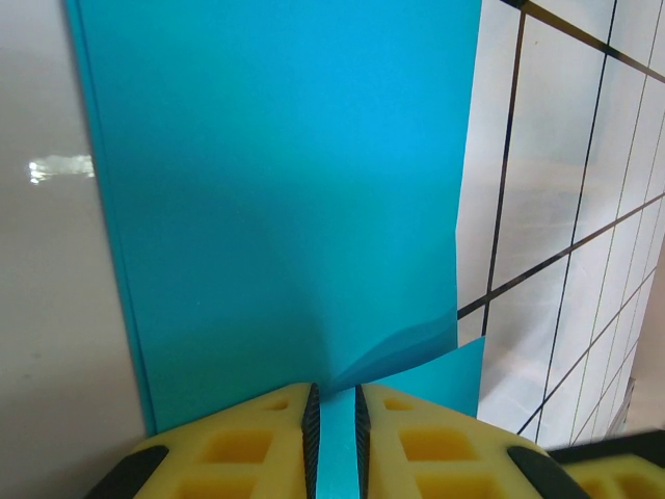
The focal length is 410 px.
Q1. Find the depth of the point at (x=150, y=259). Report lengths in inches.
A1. 2.5in.

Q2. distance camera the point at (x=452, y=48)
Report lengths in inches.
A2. 4.2in.

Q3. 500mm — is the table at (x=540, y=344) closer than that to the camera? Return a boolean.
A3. True

